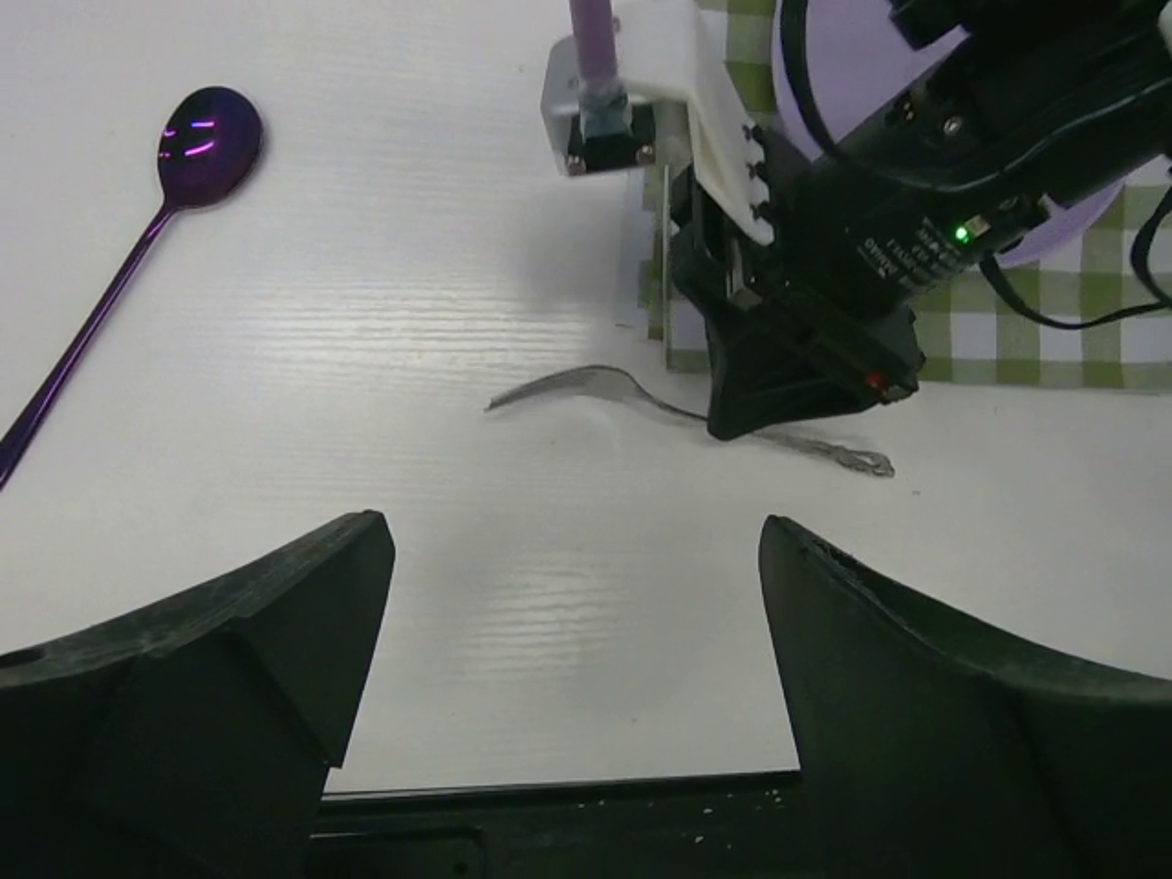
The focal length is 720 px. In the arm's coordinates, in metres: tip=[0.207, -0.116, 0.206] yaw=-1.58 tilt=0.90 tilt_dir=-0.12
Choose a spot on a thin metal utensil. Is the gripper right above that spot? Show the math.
Thin metal utensil: at (612, 383)
Where the gripper would land: (530, 478)
Gap right in the image ≈ 0.040 m
Gap up in the image ≈ 0.046 m
Image right, in the arm's axes = (cos(yaw), sin(yaw)) = (cos(-1.58), sin(-1.58)) = (-0.009, -1.000)
Image up, in the arm's axes = (-sin(yaw), cos(yaw)) = (1.000, -0.009)
Move = gap right * image right + gap up * image up = 0.040 * (-0.009, -1.000) + 0.046 * (1.000, -0.009) = (0.046, -0.040) m
Goal = tip + move = (0.207, -0.116) + (0.046, -0.040) = (0.253, -0.156) m
Length of the move = sqrt(0.046^2 + (-0.040)^2) = 0.061 m
Lined up (within 0.02 m)? 0.061 >= 0.02, so no
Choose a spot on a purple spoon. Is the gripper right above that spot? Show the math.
Purple spoon: at (213, 136)
Where the gripper would land: (530, 478)
Gap right in the image ≈ -0.137 m
Gap up in the image ≈ 0.146 m
Image right, in the arm's axes = (cos(yaw), sin(yaw)) = (cos(-1.58), sin(-1.58)) = (-0.009, -1.000)
Image up, in the arm's axes = (-sin(yaw), cos(yaw)) = (1.000, -0.009)
Move = gap right * image right + gap up * image up = -0.137 * (-0.009, -1.000) + 0.146 * (1.000, -0.009) = (0.147, 0.136) m
Goal = tip + move = (0.207, -0.116) + (0.147, 0.136) = (0.354, 0.020) m
Length of the move = sqrt(0.147^2 + 0.136^2) = 0.200 m
Lined up (within 0.02 m)? 0.200 >= 0.02, so no
